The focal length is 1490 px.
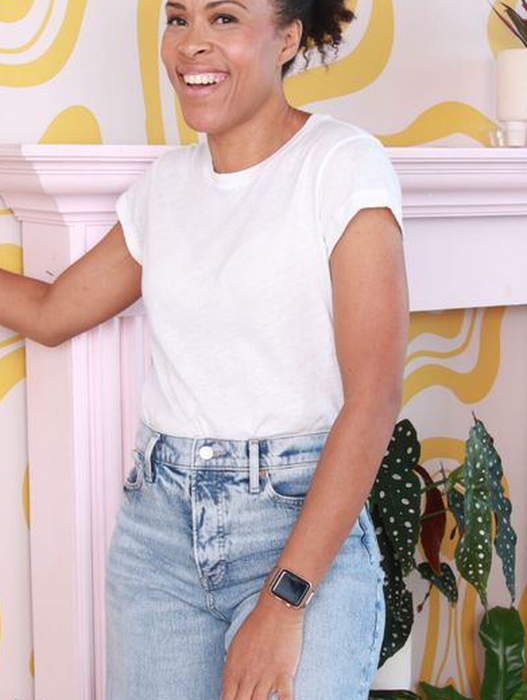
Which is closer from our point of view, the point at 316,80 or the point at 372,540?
the point at 372,540

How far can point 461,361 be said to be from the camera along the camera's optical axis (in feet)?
8.54

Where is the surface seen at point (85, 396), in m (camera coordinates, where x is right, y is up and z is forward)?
(-0.24, -0.06, 2.02)

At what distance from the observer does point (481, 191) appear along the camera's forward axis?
229 centimetres

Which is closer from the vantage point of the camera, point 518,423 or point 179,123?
point 179,123

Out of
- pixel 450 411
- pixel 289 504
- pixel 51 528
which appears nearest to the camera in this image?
pixel 289 504

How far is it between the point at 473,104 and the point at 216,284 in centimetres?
99

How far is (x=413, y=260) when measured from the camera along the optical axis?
2.31 metres

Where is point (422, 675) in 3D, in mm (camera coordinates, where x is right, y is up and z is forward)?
(281, -575, 2620)

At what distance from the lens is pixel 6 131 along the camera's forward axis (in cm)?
212

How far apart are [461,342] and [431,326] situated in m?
0.07

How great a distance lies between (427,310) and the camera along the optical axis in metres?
2.45

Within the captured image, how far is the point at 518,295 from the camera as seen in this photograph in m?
2.43

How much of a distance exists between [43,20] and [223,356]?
2.28ft

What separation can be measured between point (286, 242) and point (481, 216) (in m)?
0.76

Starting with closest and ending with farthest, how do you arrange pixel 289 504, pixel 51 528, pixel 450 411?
1. pixel 289 504
2. pixel 51 528
3. pixel 450 411

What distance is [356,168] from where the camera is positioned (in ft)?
5.41

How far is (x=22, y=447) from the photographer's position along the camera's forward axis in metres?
2.19

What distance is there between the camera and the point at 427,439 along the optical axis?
2.58m

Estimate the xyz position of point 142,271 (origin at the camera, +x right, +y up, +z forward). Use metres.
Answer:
(-0.15, 0.10, 1.90)

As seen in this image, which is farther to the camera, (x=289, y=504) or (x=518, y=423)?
(x=518, y=423)

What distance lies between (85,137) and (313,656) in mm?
909

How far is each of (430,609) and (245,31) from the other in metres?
1.26
